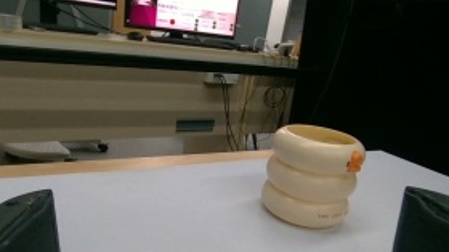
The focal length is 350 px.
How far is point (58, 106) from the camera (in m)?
1.398
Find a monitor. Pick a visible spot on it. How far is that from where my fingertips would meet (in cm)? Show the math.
Where the fingertips would meet: at (221, 199), depth ≈ 11.2 cm
Monitor: at (183, 12), depth ≈ 175.6 cm
Forward = object depth − fingertip depth = 175.6 − 11.2 = 164.4 cm
Right of the fingertips ≈ -3.4 cm
Down from the fingertips ≈ -85.2 cm
Straight-line distance = √(forward² + right² + down²) = √(164.4² + (-3.4)² + (-85.2)²) = 185.2 cm
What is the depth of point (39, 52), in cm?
100.9
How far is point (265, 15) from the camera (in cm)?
249.1
